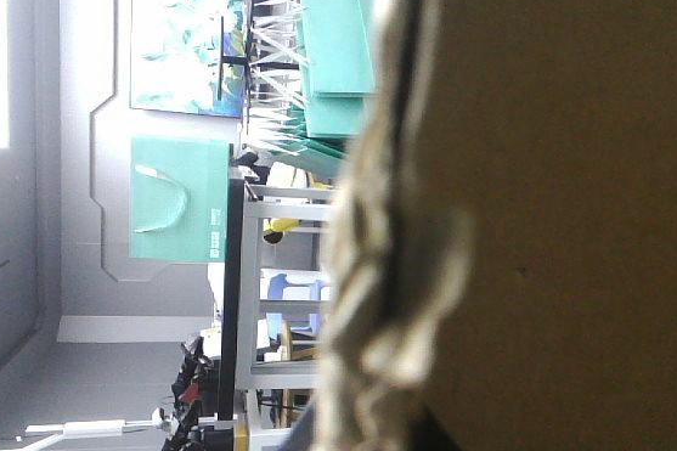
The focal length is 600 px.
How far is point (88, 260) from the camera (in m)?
5.153
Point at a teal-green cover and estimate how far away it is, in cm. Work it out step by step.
Pixel: (179, 173)
Endpoints: (175, 260), (180, 137)
Size in the image = √((180 − 175)² + (260 − 137)²) = 123 px
Actual size ≈ 41.7 cm
Distance = focal length × actual size ÷ size in the image = 600 × 41.7 ÷ 123 = 203.4 cm
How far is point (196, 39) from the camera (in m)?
4.710
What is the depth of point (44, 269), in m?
5.117
